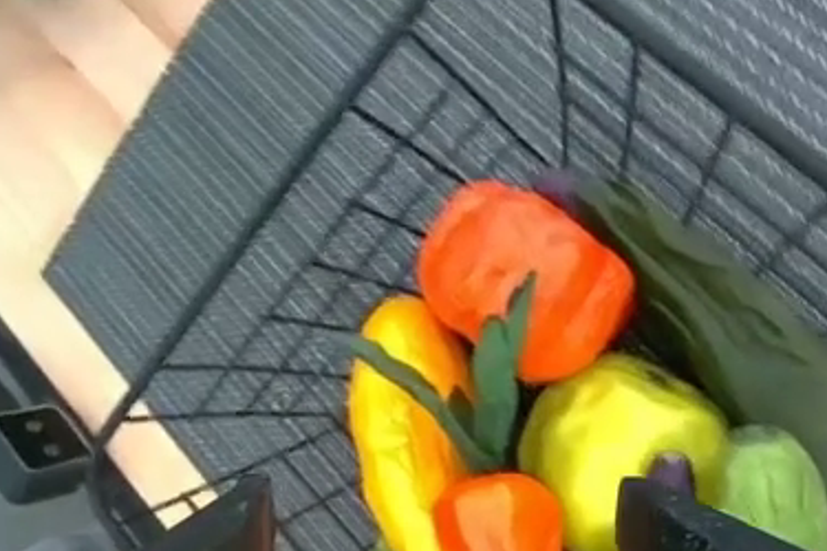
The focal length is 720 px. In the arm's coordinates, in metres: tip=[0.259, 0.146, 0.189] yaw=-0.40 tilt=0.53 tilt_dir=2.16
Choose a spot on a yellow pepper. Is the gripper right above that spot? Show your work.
Yellow pepper: pixel (623, 413)
Going straight down, the gripper lands at: (605, 408)
Error right in the picture: about 0.006 m
Error up in the picture: about -0.001 m
Picture right, in the arm's axes = (cos(yaw), sin(yaw)) = (cos(-0.40), sin(-0.40)) = (0.921, -0.389)
Picture up, in the arm's axes = (-sin(yaw), cos(yaw)) = (0.389, 0.921)
Move = error right * picture right + error up * picture up = 0.006 * (0.921, -0.389) + (-0.001) * (0.389, 0.921) = (0.005, -0.003) m
Target = tip + move = (0.259, 0.146) + (0.005, -0.003) = (0.264, 0.143) m
Distance to move = sqrt(0.005^2 + (-0.003)^2) = 0.006 m
Lined up (within 0.02 m)? 0.006 < 0.02, so yes
